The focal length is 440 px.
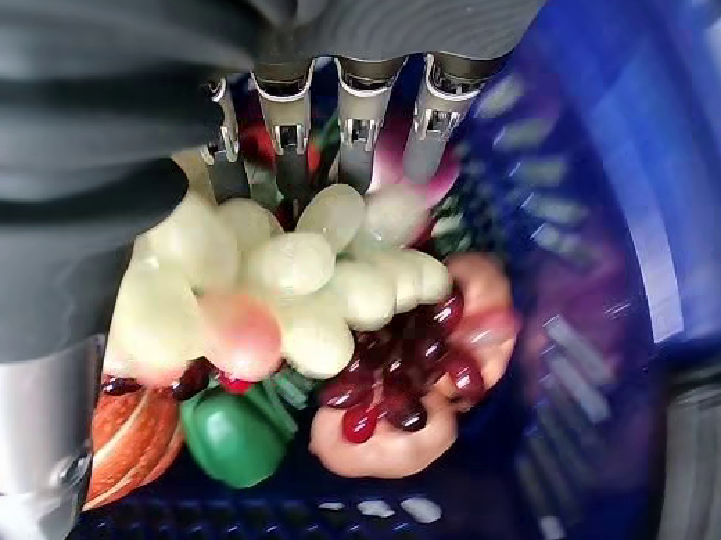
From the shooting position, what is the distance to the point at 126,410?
251 millimetres

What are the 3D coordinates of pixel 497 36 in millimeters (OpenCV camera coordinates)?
(26, -45, 92)

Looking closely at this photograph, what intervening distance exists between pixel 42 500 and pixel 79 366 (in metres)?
0.028

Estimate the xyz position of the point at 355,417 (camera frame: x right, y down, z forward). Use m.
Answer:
(-0.003, 0.088, 0.258)

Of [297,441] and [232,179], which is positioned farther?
[297,441]

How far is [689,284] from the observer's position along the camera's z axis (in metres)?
0.137

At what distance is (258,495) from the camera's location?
312mm

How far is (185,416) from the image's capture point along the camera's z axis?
0.281 m

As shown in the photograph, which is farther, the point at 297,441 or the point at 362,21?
the point at 297,441

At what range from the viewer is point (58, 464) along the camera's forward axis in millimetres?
69

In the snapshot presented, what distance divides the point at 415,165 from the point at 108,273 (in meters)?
0.111

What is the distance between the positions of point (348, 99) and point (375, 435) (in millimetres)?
198

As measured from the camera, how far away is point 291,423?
0.306 m

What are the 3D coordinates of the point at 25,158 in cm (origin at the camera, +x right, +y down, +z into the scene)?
(-3.5, -1.2, 4.4)

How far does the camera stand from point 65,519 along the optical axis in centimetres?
7.8

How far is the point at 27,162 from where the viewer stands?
0.146 feet

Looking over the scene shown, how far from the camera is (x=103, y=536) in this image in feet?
0.972

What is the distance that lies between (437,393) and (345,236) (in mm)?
150

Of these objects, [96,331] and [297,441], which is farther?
[297,441]

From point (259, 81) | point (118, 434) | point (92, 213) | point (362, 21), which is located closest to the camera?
point (92, 213)

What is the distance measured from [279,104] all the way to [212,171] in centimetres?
3.0

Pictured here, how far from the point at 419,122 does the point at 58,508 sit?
0.431 feet

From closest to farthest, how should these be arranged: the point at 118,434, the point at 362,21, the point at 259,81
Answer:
the point at 362,21 → the point at 259,81 → the point at 118,434
